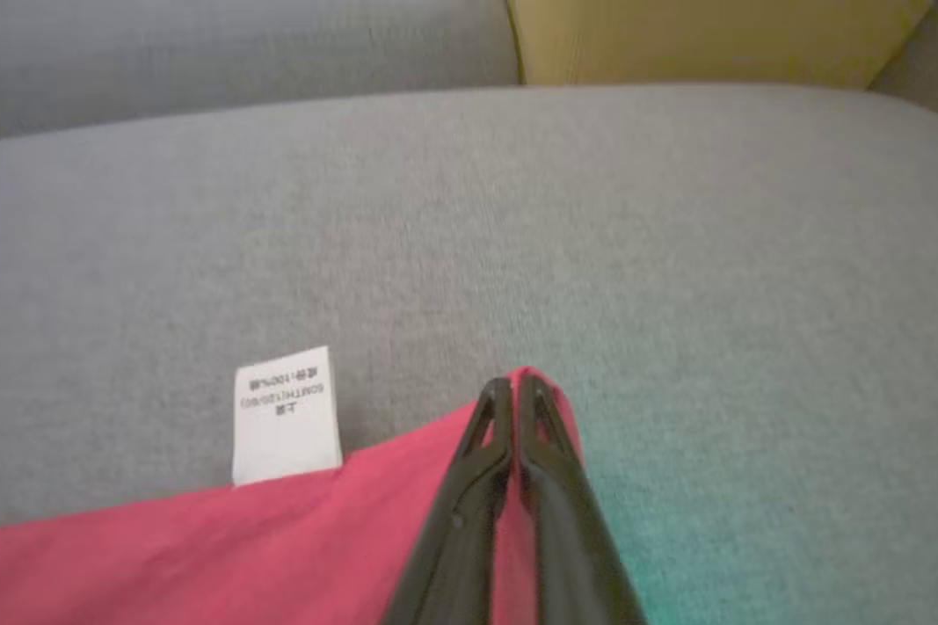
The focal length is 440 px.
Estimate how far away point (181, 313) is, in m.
0.146
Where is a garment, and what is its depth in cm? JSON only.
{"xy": [274, 555], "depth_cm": 10.4}
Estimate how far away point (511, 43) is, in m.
0.366
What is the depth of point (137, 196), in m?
0.175
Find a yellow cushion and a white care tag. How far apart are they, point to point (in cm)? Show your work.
Yellow cushion: pixel (825, 42), depth ≈ 31.5 cm
White care tag: pixel (286, 429), depth ≈ 11.6 cm
Offset in the image plane ≈ 39.1 cm
Depth offset = 31.5 − 11.6 = 19.9 cm
Straight-line distance = √(offset in the image plane² + depth offset²) = √(39.1² + 19.9²) = 43.9 cm
